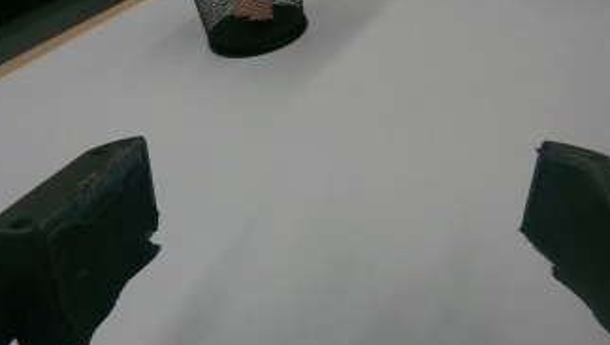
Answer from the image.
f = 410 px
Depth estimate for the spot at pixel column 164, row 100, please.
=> It's roughly 28.9cm from the lens.
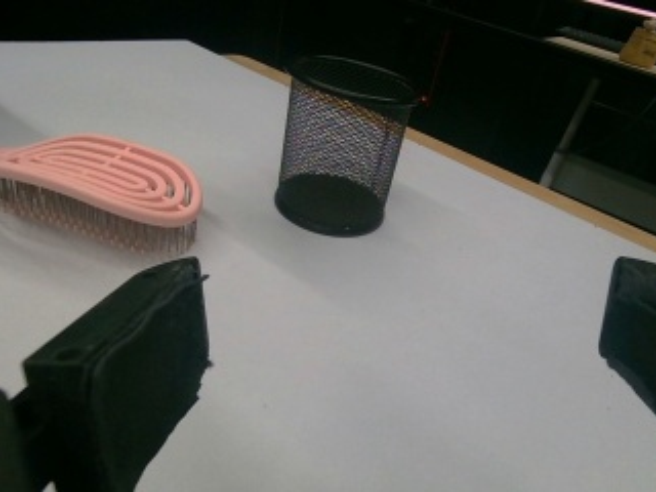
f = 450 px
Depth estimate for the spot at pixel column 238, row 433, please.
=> It's roughly 18.2cm from the lens.
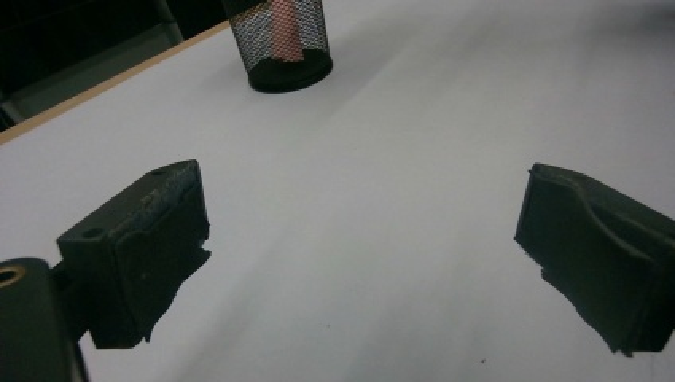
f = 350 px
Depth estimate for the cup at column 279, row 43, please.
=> It's roughly 29.5cm from the lens.
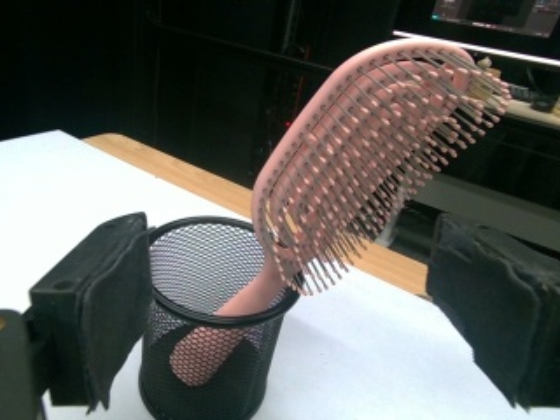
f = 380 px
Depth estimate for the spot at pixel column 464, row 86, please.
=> It's roughly 14.1cm from the lens.
